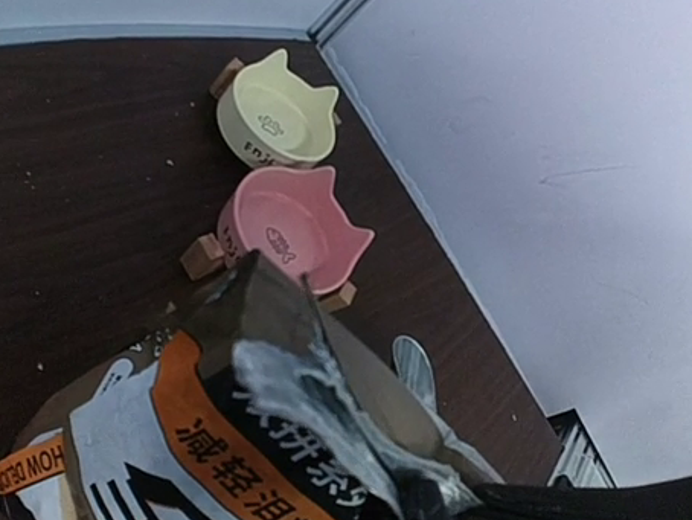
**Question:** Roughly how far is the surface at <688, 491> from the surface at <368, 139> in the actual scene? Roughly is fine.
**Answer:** Roughly 65 cm

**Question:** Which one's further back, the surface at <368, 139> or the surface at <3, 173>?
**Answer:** The surface at <368, 139>

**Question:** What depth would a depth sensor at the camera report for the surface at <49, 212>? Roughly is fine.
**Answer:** Roughly 36 cm

